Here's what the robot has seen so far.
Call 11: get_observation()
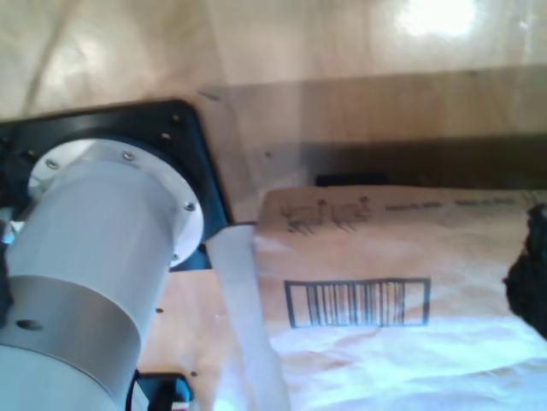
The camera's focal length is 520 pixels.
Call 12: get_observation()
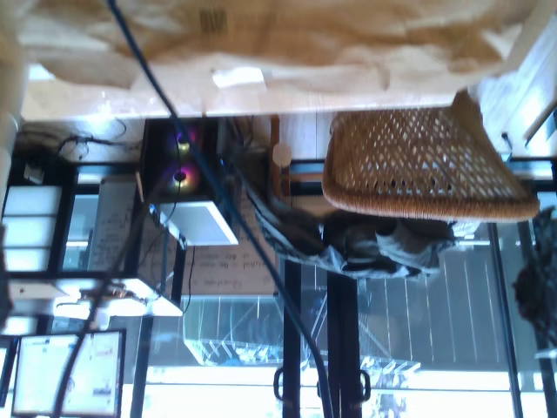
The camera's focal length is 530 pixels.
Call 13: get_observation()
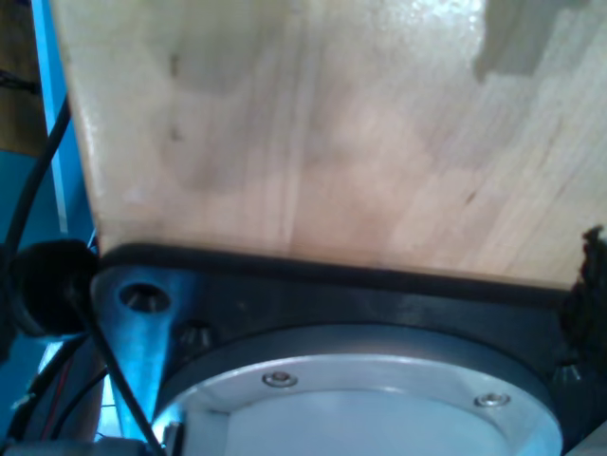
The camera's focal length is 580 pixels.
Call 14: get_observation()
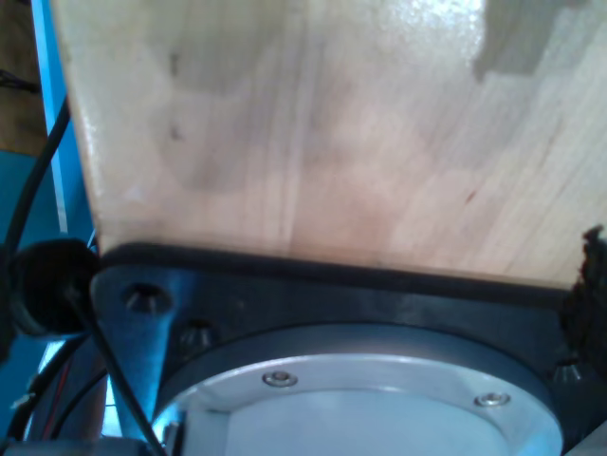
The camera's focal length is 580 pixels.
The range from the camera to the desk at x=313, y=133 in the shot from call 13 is 11 centimeters.
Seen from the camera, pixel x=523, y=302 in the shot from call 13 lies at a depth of 14 centimeters.
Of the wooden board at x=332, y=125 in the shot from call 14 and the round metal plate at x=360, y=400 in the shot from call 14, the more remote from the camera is the round metal plate.
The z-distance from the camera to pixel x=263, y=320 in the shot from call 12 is 304 centimeters.
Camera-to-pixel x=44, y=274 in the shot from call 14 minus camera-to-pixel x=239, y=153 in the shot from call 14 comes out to 3 centimeters.
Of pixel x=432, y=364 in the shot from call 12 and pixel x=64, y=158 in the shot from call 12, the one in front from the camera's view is pixel x=64, y=158 in the shot from call 12.
